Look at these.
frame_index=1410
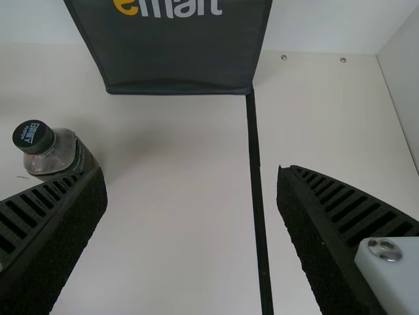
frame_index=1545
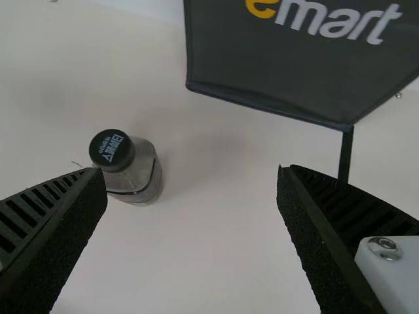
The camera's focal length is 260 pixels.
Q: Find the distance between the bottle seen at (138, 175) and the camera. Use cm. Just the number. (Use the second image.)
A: 27
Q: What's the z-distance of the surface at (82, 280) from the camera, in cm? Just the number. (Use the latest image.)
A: 34
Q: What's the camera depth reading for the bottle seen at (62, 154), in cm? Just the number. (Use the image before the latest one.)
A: 33
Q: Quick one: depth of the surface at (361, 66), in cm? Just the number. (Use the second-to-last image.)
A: 59
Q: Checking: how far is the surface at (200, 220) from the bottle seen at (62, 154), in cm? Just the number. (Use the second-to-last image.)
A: 23
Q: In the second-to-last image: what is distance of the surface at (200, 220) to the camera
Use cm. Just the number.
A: 43
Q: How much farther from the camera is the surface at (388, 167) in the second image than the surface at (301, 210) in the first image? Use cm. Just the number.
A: 34
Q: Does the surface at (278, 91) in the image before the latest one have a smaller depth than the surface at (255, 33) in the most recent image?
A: no
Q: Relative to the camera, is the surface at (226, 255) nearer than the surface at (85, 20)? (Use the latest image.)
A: yes
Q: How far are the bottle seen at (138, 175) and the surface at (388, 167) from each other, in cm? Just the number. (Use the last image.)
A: 41
